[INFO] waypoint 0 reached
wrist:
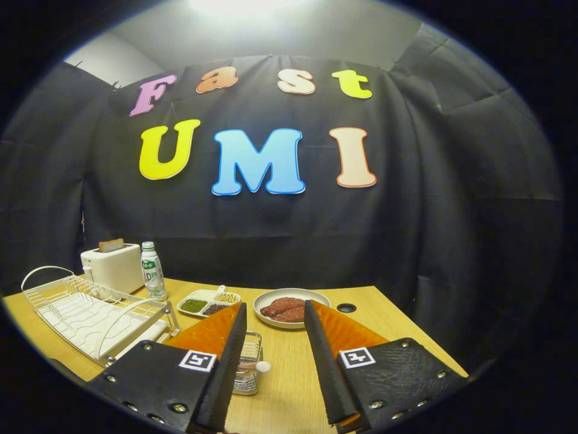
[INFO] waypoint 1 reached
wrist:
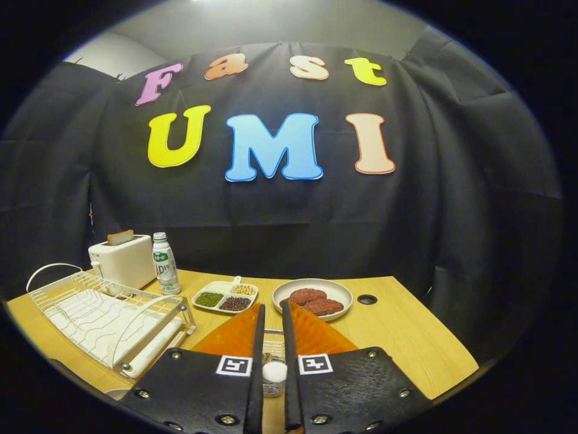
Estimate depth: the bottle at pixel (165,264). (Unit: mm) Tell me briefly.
Close to 441 millimetres.
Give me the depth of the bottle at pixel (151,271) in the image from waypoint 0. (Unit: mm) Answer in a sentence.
The depth is 437 millimetres.
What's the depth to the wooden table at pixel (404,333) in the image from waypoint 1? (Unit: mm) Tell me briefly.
297 millimetres, roughly.
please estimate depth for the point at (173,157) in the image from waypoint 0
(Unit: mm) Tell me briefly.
Estimated at 713 millimetres.
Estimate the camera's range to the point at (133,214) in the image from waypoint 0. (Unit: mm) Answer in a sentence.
It's roughly 686 millimetres from the lens.
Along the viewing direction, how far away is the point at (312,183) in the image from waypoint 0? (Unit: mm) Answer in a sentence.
The camera is 755 millimetres from the point at (312,183) in the image from waypoint 0.
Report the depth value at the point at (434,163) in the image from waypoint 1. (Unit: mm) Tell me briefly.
Approximately 649 millimetres.
